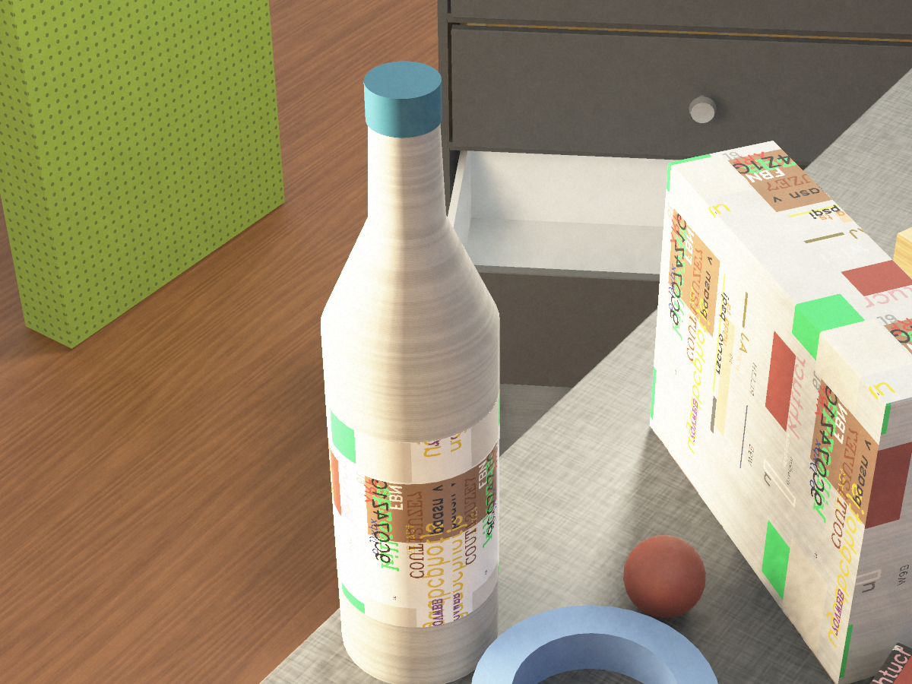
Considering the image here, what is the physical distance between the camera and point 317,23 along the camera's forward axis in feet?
10.446

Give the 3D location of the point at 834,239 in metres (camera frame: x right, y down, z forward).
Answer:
(0.176, -0.047, 0.838)

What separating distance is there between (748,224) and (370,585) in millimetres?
244

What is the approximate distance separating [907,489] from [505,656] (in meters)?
0.197

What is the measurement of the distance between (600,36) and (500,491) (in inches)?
38.32

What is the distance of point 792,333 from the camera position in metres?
0.807

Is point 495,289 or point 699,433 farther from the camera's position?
point 495,289

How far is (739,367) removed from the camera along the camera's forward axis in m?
0.869

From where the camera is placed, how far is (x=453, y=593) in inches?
32.10

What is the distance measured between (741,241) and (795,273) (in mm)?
34

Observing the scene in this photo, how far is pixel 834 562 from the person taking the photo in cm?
81.8

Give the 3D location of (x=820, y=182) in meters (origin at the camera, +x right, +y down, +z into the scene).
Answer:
(0.242, -0.106, 1.197)

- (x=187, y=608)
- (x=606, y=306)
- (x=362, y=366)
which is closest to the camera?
(x=362, y=366)

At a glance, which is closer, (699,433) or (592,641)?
(592,641)

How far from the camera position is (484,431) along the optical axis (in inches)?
30.46

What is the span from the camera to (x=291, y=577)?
6.824 feet

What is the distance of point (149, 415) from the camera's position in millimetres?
2319
